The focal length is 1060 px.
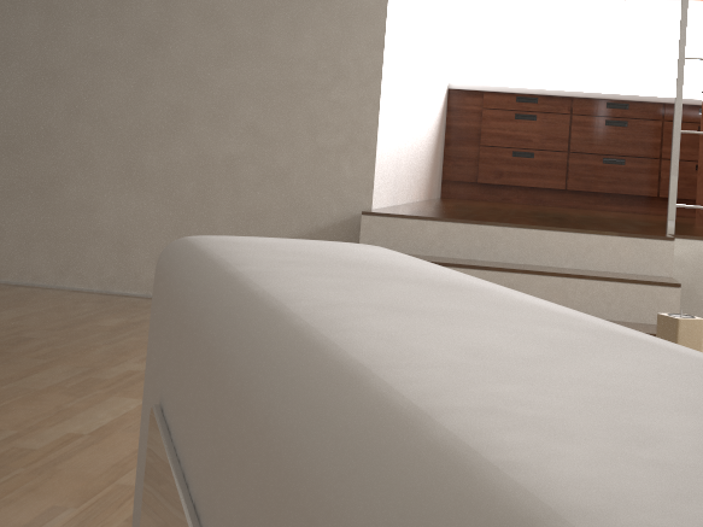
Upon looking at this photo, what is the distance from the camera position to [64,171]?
15.3 feet

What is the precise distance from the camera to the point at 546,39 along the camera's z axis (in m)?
7.73

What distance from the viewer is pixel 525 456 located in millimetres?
198

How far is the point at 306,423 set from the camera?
26cm

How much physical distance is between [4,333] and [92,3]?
170 centimetres

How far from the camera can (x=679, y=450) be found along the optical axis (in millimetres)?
205

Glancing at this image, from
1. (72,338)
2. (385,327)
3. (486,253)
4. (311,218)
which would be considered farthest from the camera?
(311,218)

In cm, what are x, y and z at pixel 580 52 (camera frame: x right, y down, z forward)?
(171, -156, 769)

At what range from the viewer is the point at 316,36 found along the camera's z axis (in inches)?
173

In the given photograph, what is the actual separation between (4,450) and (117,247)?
8.01 ft

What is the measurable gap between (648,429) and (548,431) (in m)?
0.02

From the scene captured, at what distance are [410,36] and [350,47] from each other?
822 millimetres

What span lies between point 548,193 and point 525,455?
282 inches

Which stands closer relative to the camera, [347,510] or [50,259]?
[347,510]

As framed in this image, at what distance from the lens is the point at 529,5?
7.73 meters

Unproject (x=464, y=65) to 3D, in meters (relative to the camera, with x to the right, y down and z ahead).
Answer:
(0.86, -1.49, 7.85)

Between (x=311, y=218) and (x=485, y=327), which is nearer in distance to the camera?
(x=485, y=327)

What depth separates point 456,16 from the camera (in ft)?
24.4

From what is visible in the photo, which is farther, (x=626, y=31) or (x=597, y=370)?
(x=626, y=31)

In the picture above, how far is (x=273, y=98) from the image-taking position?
446cm

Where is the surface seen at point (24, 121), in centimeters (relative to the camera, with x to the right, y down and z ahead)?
(-144, -63, 467)

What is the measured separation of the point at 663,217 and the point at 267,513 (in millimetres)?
6626

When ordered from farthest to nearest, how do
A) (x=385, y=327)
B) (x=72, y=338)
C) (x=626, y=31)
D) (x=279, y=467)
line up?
(x=626, y=31) > (x=72, y=338) > (x=385, y=327) > (x=279, y=467)
